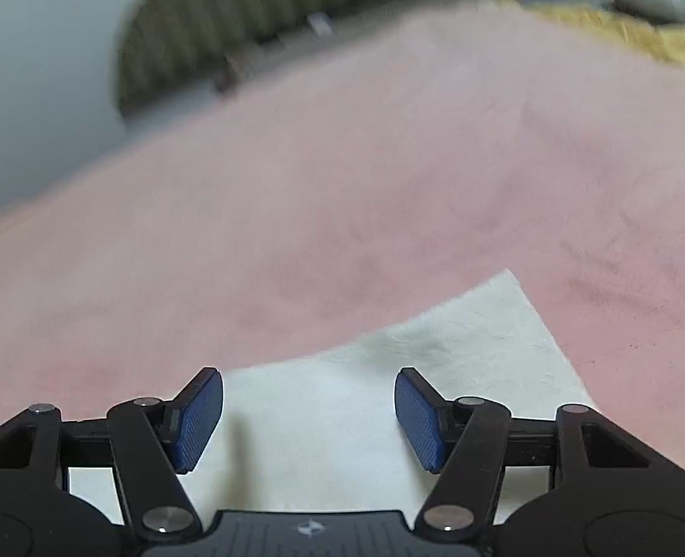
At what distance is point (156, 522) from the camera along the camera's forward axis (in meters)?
0.054

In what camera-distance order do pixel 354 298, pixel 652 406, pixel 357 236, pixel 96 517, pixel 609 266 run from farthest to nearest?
pixel 357 236, pixel 354 298, pixel 609 266, pixel 652 406, pixel 96 517

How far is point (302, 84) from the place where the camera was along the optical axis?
576mm

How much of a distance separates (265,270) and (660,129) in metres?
0.289

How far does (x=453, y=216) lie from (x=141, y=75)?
53.07 inches

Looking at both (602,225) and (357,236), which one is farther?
(357,236)

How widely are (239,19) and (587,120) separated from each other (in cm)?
124.7

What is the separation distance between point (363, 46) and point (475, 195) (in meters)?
0.442

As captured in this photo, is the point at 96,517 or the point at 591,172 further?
the point at 591,172

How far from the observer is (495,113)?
348 mm

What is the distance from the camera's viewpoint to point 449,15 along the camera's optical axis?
24.35 inches

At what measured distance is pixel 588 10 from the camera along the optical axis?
0.530m

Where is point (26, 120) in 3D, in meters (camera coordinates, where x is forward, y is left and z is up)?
(1.275, 1.068, 0.535)

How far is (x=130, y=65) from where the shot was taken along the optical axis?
4.087ft

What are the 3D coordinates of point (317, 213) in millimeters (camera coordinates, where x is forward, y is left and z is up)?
(329, 18, 46)

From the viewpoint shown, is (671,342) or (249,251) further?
(249,251)

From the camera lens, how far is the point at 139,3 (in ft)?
3.785

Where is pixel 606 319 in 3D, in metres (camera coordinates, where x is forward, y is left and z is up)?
(0.176, -0.111, -0.018)

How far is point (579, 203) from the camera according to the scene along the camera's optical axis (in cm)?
23.7

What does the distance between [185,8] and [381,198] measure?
125.1 centimetres

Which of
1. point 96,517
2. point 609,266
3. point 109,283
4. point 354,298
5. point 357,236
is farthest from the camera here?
point 109,283

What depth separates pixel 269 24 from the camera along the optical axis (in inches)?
49.67

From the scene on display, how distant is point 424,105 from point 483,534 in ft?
1.307
